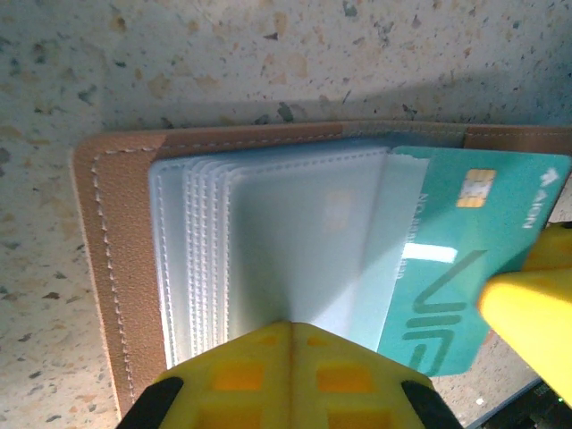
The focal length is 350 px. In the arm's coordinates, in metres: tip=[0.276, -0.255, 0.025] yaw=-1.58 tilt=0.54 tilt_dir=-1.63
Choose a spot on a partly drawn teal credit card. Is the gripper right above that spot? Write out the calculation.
Partly drawn teal credit card: at (485, 203)
Spot straight below the gripper: (264, 307)
Error right in the picture ≈ 0.056 m
Error up in the picture ≈ 0.032 m
Picture right, in the arm's axes = (cos(yaw), sin(yaw)) = (cos(-1.58), sin(-1.58)) = (-0.009, -1.000)
Picture up, in the arm's axes = (-sin(yaw), cos(yaw)) = (1.000, -0.009)
Move = error right × picture right + error up × picture up = 0.056 × (-0.009, -1.000) + 0.032 × (1.000, -0.009) = (0.031, -0.056) m
Target = tip + move = (0.276, -0.255) + (0.031, -0.056) = (0.307, -0.311) m
Length of the move = √(0.031² + (-0.056)²) = 0.064 m
Lined up (within 0.02 m)? 0.064 ≥ 0.02, so no
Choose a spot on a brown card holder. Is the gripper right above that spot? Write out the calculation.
Brown card holder: at (112, 163)
Spot straight below the gripper: (264, 307)
Error right in the picture ≈ -0.030 m
Error up in the picture ≈ 0.053 m
Picture right, in the arm's axes = (cos(yaw), sin(yaw)) = (cos(-1.58), sin(-1.58)) = (-0.009, -1.000)
Picture up, in the arm's axes = (-sin(yaw), cos(yaw)) = (1.000, -0.009)
Move = error right × picture right + error up × picture up = -0.030 × (-0.009, -1.000) + 0.053 × (1.000, -0.009) = (0.053, 0.030) m
Target = tip + move = (0.276, -0.255) + (0.053, 0.030) = (0.329, -0.225) m
Length of the move = √(0.053² + 0.030²) = 0.061 m
Lined up (within 0.02 m)? 0.061 ≥ 0.02, so no
